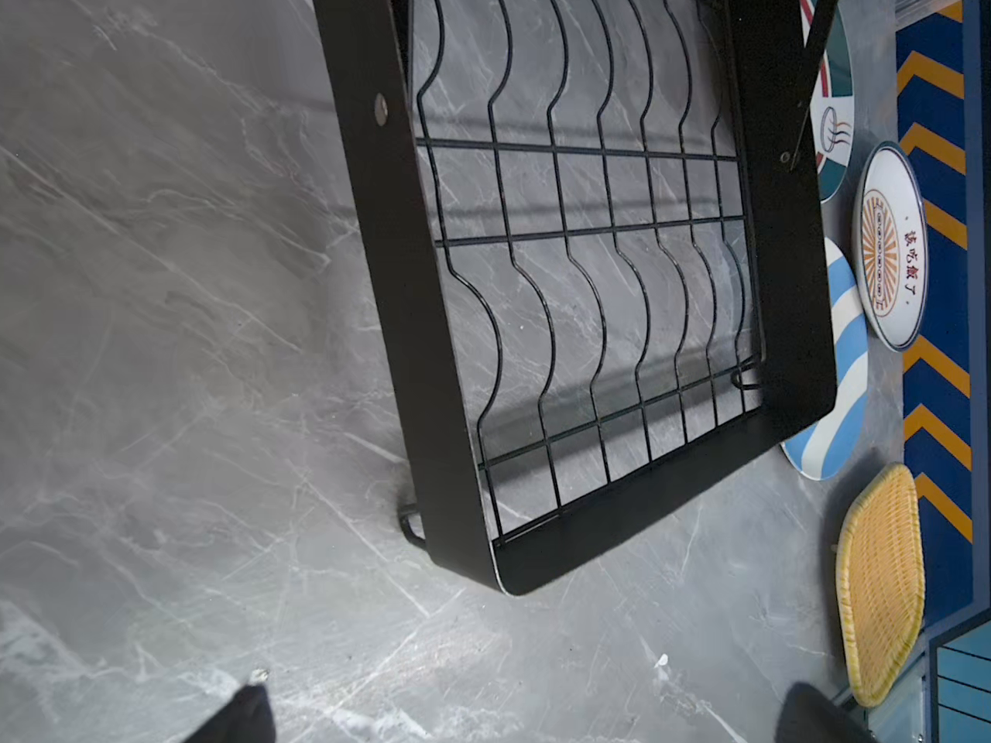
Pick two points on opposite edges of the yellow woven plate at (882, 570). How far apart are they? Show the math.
Real size ≈ 20.8 cm
Edges: (871, 483), (890, 688)
Apparent size = sqrt((890 - 871)^2 + (688 - 483)^2) = 206 px
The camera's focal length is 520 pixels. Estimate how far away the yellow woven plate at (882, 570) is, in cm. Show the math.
Distance = focal length * real size / apparent size = 520 * 20.8 / 206 = 52.5 cm
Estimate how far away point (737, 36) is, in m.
0.337
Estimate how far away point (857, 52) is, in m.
0.538
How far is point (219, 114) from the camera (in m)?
0.186
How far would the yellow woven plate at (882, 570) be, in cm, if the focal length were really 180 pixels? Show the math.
Distance = focal length * real size / apparent size = 180 * 20.8 / 206 = 18.2 cm
